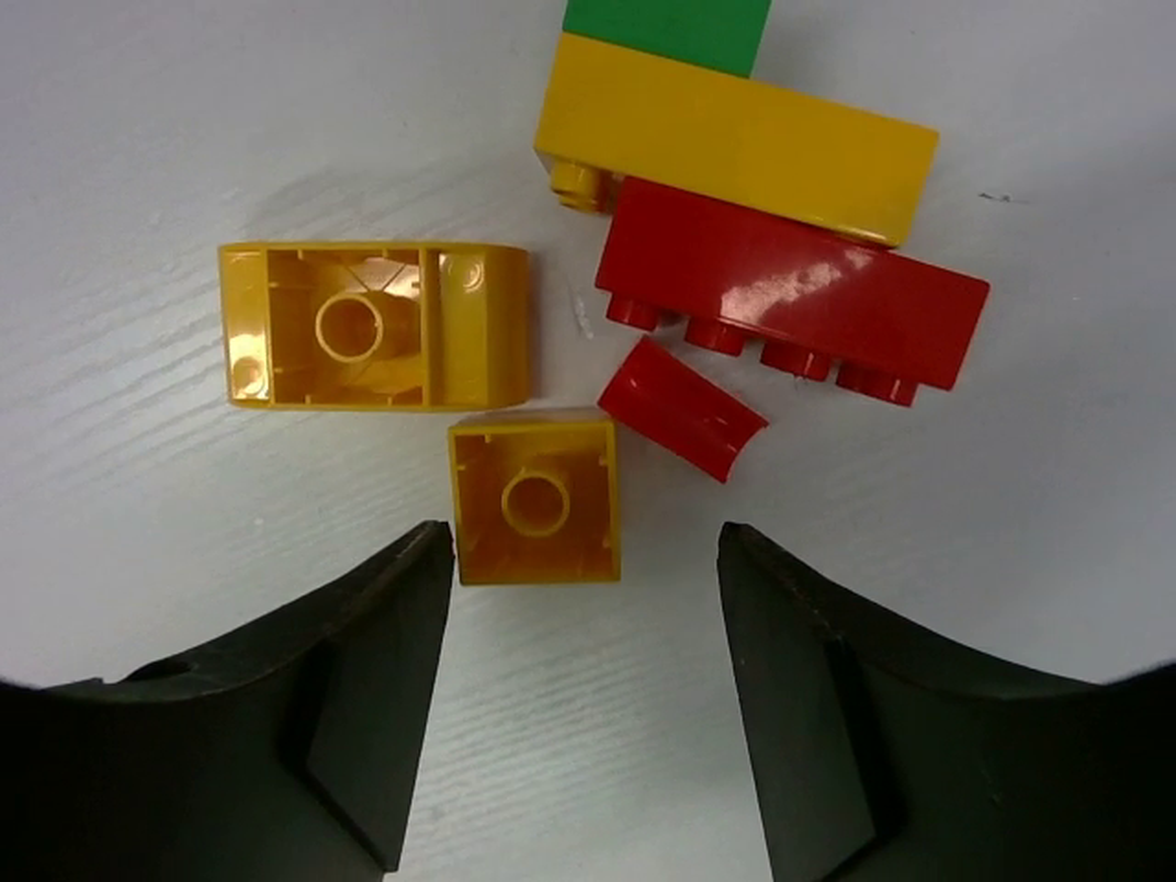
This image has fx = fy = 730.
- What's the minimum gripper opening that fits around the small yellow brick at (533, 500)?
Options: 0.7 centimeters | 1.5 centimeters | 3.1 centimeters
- 3.1 centimeters
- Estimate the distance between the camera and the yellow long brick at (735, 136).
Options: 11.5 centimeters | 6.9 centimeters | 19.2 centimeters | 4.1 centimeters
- 11.5 centimeters
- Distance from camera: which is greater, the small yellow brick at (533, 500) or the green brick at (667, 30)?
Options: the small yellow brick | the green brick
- the small yellow brick
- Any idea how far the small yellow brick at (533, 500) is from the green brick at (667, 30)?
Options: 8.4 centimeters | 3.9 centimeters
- 8.4 centimeters
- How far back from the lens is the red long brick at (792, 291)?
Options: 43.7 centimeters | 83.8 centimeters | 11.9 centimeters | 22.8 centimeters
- 11.9 centimeters
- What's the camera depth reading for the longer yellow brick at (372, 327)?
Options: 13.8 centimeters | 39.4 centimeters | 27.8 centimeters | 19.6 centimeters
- 13.8 centimeters
